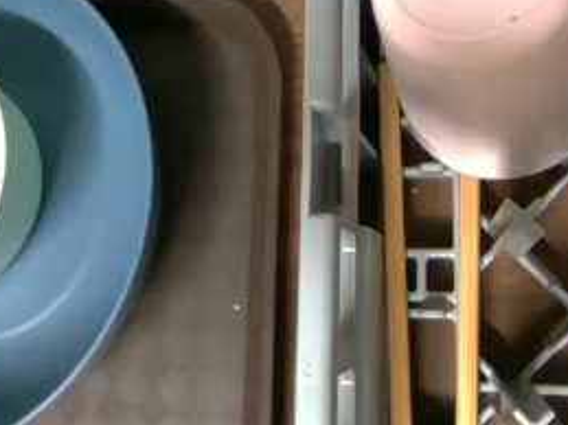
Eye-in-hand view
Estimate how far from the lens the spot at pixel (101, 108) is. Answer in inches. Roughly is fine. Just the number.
12

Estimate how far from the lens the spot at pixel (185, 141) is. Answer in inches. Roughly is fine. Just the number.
12

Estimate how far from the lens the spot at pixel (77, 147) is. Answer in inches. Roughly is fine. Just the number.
12

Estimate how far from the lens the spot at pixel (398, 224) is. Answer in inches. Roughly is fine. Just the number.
10

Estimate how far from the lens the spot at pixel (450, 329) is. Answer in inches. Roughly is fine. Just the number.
11

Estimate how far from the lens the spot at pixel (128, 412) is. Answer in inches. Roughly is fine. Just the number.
12

